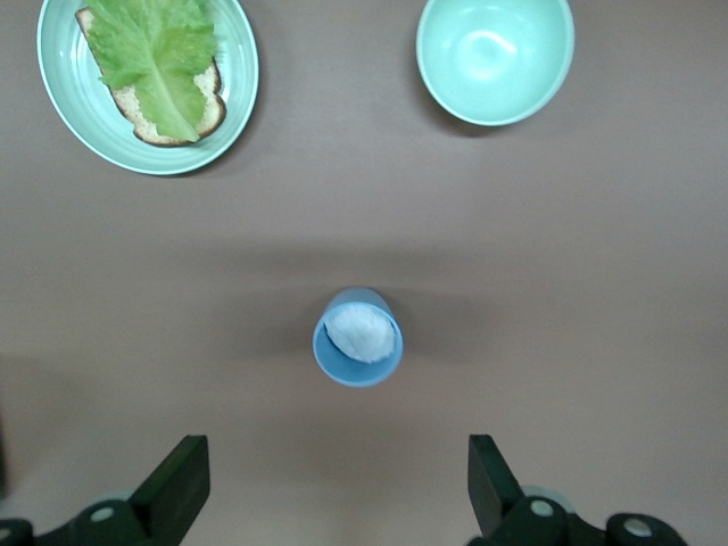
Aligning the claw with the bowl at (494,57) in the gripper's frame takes 0.13 m to the right and 0.25 m up.
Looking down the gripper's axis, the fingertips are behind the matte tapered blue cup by 0.25 m.
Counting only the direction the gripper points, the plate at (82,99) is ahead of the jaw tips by 0.27 m.
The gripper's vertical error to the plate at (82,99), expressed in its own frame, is 0.21 m up.
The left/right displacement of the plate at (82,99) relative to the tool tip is 0.26 m to the left.
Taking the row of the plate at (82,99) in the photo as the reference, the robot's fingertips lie below it.
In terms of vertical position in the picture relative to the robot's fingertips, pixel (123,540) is further down.
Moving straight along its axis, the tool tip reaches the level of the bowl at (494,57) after 0.27 m.
